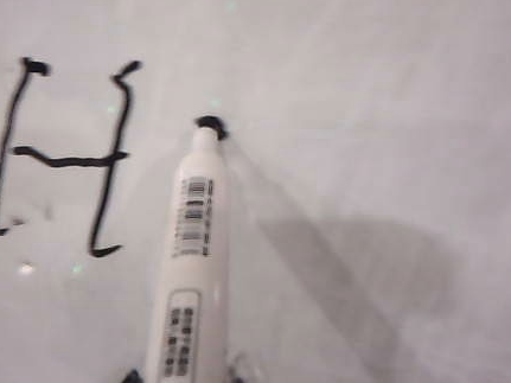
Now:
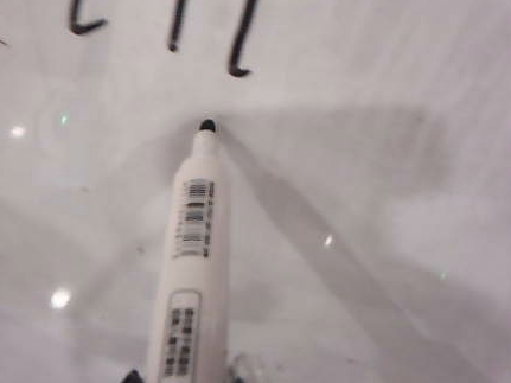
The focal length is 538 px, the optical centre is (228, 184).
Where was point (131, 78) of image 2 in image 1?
[142, 291]
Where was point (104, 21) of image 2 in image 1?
[120, 247]
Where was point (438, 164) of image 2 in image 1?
[421, 360]
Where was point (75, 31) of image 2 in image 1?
[94, 254]
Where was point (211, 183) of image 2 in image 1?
moved
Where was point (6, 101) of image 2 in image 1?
[30, 313]
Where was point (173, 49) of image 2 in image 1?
hidden
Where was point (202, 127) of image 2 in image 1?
hidden
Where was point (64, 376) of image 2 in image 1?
out of view
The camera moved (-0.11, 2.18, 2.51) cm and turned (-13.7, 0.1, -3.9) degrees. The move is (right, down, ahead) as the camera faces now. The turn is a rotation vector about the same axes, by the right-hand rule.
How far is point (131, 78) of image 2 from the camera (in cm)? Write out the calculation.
Same point in image 1: (142, 291)
Lens distortion: small
Corrected for the turn = (142, 291) rotated by (13.7, -0.1, 3.9) degrees = (140, 155)
Parallax in y = 155 - 78 = 77 px
Pixels from centre = 155 - 184 = -29 px
Depth = (focal length * move down - pixels from centre * move ahead) / parallax = (538 * 2.18 - (-29) * 2.51) / 77 = (1172.84 - (-72.79)) / 77 = 1245.63 / 77 = 16.2 cm
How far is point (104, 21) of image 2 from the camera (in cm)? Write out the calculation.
Same point in image 1: (120, 247)
Lens distortion: small
Corrected for the turn = (120, 247) rotated by (13.7, -0.1, 3.9) degrees = (119, 110)
Parallax in y = 110 - 21 = 89 px
Pixels from centre = 110 - 184 = -74 px
Depth = (focal length * move down - pixels from centre * move ahead) / parallax = (538 * 2.18 - (-74) * 2.51) / 89 = (1172.84 - (-185.74)) / 89 = 1358.58 / 89 = 15.3 cm
